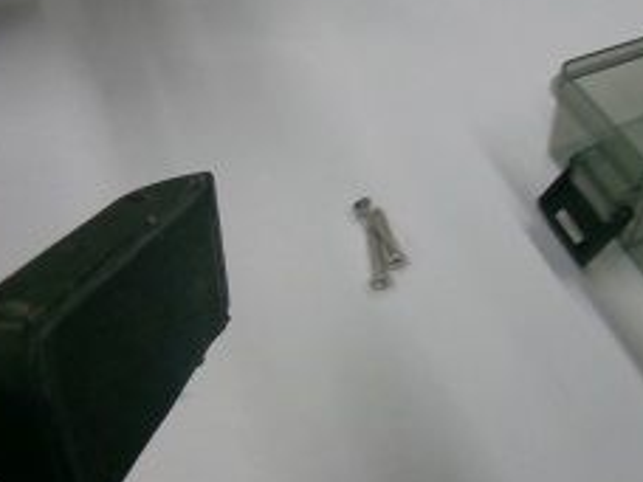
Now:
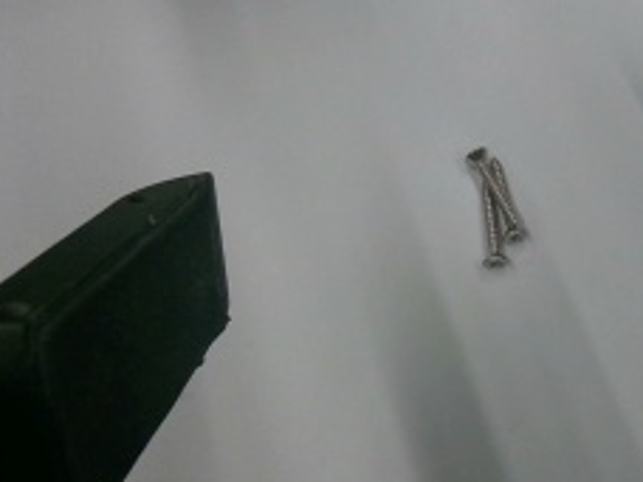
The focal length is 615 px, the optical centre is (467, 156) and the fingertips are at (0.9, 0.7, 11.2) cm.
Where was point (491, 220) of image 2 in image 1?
[376, 252]
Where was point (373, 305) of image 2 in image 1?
[275, 328]
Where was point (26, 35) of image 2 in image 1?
out of view
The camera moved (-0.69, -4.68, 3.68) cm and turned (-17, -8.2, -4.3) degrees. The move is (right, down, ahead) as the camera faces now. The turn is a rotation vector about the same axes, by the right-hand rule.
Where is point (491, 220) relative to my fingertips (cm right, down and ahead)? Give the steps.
Match in image 1: (376, 252)
Lens distortion: small
Corrected for the turn = (376, 252) rotated by (17, 8.2, 4.3) degrees = (465, 64)
Parallax in y = 64 - 220 = -156 px
Pixels from centre = 64 - 156 = -92 px
Depth = (focal length * move down - pixels from centre * move ahead) / parallax = (615 * (-4.68) - (-92) * 3.68) / (-156) = (-2878.2 - (-338.56)) / (-156) = -2539.64 / (-156) = 16.3 cm
Right of the camera = (x - centre x) * depth / focal length = (491 - 467) * 16.3 / 615 = 0.6 cm
Down from the camera = (y - centre y) * depth / focal length = (220 - 156) * 16.3 / 615 = 1.7 cm
From the fingertips = (right, down, depth) - fingertips = (0.6, 1.7, 16.3) - (0.9, 0.7, 11.2) = (-0.3, 1.0, 5.1) cm
Would the fingertips close on that exact spot? no
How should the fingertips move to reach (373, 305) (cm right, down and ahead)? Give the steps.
Match in image 1: (275, 328)
Lens distortion: small
Corrected for the turn = (275, 328) rotated by (17, 8.2, 4.3) degrees = (368, 128)
Parallax in y = 128 - 305 = -177 px
Pixels from centre = 128 - 156 = -28 px
Depth = (focal length * move down - pixels from centre * move ahead) / parallax = (615 * (-4.68) - (-28) * 3.68) / (-177) = (-2878.2 - (-103.04)) / (-177) = -2775.16 / (-177) = 15.7 cm
Right of the camera = (x - centre x) * depth / focal length = (373 - 467) * 15.7 / 615 = -2.4 cm
Down from the camera = (y - centre y) * depth / focal length = (305 - 156) * 15.7 / 615 = 3.8 cm
From the fingertips = (right, down, depth) - fingertips = (-2.4, 3.8, 15.7) - (0.9, 0.7, 11.2) = (-3.3, 3.1, 4.5) cm
Would the fingertips close on that exact spot? no
